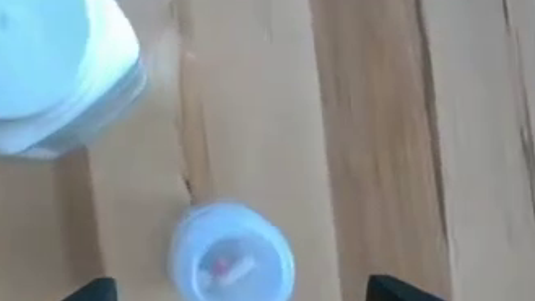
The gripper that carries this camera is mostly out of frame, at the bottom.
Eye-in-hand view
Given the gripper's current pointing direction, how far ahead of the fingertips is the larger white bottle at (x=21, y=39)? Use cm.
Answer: 1.7 cm
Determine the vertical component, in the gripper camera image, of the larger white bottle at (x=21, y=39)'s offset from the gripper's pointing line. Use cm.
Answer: up: 5.0 cm
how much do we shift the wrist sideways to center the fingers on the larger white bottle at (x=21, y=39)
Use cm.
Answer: left: 4.7 cm
